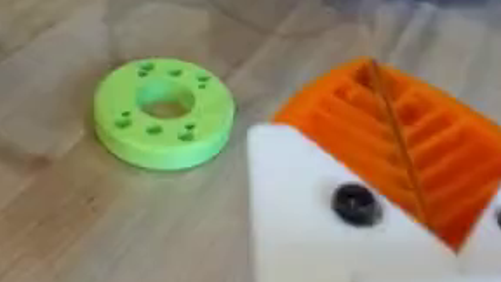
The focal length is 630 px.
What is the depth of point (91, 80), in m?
0.438
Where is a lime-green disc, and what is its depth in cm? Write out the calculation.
Position in the image: (162, 100)
Edge pixels: (94, 114), (233, 114)
Apparent size = 233 - 94 = 139 px
Real size ≈ 8.5 cm
Distance from the camera = focal length × real size / apparent size = 630 × 8.5 / 139 = 38.5 cm
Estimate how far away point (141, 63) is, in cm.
42.5
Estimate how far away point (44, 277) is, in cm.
31.2
